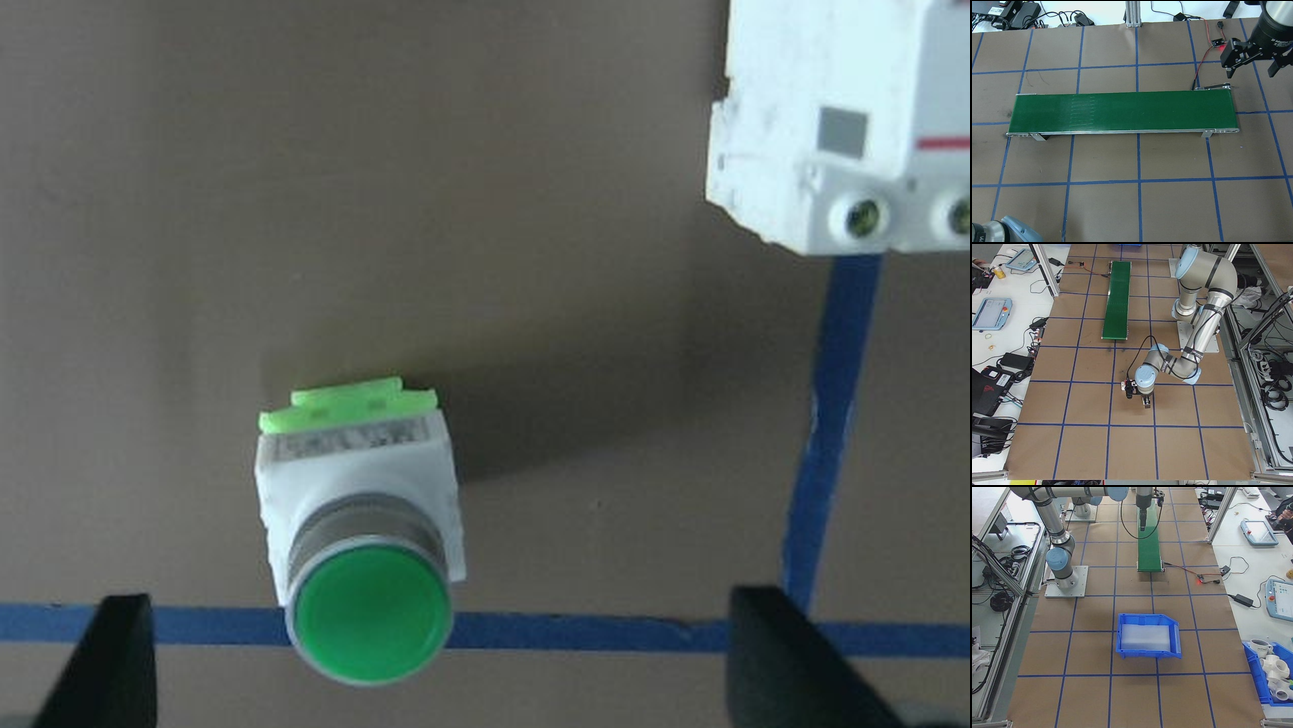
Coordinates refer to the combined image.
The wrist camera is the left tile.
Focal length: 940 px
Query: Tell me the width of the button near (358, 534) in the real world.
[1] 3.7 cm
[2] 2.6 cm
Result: [1]
